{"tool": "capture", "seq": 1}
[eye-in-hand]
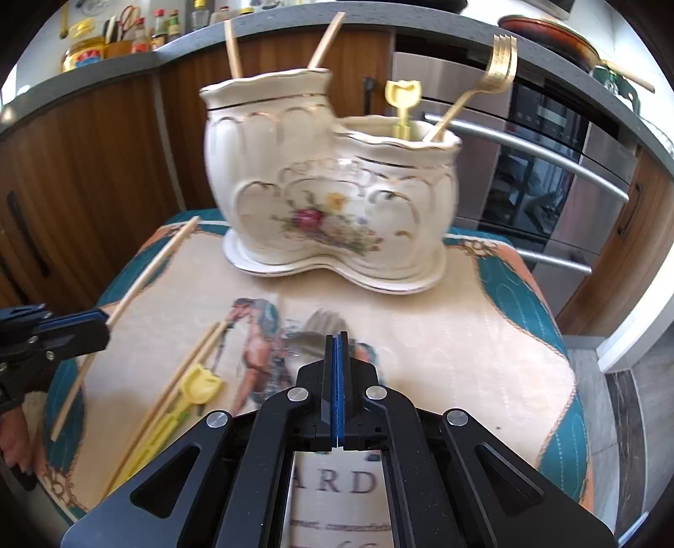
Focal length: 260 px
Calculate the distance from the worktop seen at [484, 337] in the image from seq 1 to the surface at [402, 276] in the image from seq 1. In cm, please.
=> 7.7 cm
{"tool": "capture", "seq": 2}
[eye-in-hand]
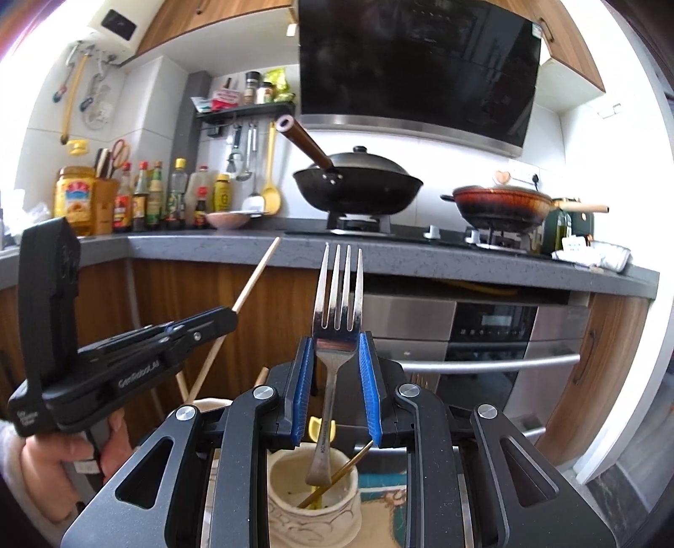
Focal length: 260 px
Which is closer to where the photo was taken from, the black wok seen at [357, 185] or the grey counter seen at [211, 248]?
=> the grey counter
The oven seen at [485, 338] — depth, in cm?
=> 41.7 cm
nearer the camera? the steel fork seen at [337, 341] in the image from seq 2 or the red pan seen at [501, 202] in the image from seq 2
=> the steel fork
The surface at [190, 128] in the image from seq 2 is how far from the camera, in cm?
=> 82.8 cm
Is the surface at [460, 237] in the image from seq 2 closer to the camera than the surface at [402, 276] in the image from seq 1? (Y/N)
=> N
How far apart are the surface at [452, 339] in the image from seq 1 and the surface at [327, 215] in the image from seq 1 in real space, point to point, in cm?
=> 11.8 cm
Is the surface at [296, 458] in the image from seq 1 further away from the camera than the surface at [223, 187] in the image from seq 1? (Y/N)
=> N
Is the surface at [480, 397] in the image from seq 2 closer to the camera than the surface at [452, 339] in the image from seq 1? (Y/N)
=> N
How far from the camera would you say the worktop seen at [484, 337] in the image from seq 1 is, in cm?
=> 16.4 cm
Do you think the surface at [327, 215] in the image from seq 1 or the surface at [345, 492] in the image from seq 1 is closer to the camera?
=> the surface at [345, 492] in the image from seq 1
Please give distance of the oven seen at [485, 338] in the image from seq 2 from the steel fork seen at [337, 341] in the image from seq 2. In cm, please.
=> 41.0 cm
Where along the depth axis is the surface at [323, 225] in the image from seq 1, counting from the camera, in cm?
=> 16.0 cm
